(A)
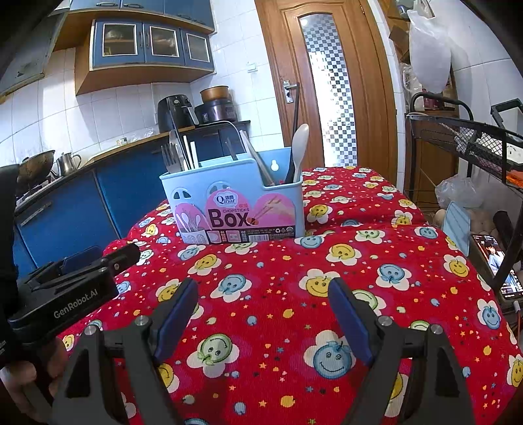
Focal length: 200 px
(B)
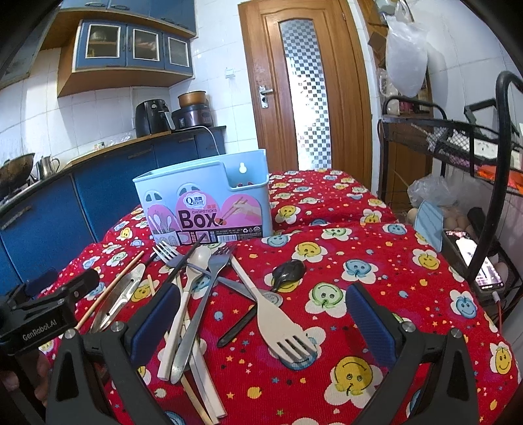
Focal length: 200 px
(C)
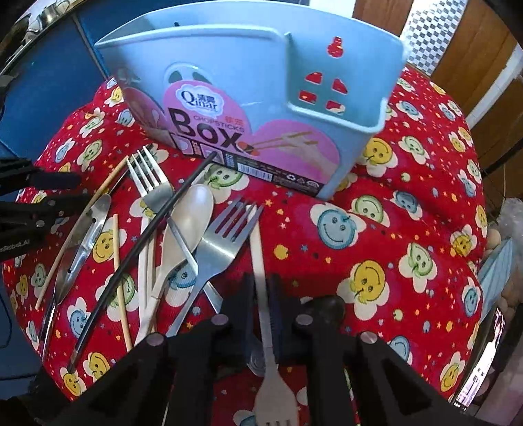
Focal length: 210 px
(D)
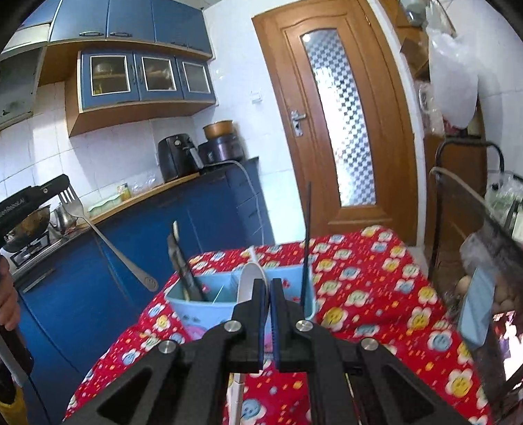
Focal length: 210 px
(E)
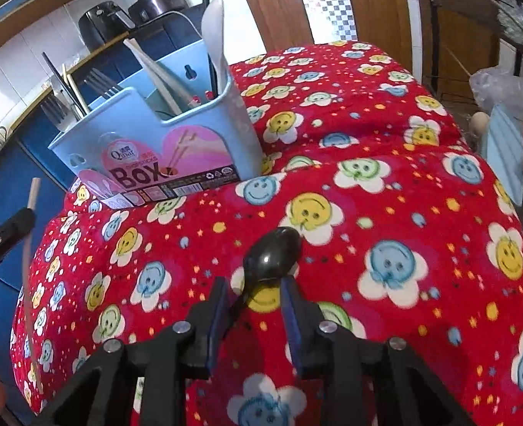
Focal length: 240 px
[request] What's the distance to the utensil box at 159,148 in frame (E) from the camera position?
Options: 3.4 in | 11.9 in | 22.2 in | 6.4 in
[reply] 6.4 in
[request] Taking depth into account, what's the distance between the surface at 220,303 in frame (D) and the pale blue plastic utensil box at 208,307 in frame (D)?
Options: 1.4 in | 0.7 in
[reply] 0.7 in
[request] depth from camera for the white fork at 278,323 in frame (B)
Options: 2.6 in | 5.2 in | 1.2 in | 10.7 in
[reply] 5.2 in
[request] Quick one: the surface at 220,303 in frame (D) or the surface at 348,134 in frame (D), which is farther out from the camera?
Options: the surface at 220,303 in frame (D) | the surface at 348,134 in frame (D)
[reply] the surface at 348,134 in frame (D)
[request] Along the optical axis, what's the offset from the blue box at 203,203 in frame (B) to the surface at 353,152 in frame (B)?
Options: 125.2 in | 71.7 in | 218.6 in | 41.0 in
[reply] 41.0 in
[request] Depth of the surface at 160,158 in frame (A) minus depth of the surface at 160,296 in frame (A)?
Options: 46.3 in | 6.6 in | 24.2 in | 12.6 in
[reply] 24.2 in
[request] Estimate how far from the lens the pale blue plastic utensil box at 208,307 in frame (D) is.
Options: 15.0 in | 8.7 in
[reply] 8.7 in
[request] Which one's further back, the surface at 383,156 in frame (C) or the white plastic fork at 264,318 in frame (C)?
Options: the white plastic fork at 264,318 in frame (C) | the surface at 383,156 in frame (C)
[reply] the surface at 383,156 in frame (C)
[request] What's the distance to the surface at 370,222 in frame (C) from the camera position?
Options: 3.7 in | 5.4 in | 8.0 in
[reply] 5.4 in
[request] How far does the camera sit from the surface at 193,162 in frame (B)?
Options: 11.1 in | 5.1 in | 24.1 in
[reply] 11.1 in
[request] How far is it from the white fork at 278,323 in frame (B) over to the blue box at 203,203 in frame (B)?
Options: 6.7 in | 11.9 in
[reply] 6.7 in
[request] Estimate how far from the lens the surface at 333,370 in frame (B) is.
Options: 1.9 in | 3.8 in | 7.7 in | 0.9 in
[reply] 3.8 in
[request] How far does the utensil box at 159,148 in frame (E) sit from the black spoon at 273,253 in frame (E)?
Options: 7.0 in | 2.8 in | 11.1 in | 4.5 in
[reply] 4.5 in
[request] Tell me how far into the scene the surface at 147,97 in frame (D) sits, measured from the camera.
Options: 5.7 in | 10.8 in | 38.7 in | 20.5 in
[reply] 38.7 in
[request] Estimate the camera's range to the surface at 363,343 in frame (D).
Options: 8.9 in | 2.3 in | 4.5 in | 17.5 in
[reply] 2.3 in
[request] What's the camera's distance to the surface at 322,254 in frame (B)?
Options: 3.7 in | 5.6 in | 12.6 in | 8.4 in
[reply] 8.4 in
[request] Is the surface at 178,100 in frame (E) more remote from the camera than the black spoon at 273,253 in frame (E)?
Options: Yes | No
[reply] Yes
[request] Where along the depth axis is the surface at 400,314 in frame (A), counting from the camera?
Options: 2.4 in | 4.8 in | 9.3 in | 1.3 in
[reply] 4.8 in
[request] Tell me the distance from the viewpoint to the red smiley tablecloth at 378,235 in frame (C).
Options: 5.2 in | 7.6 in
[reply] 5.2 in
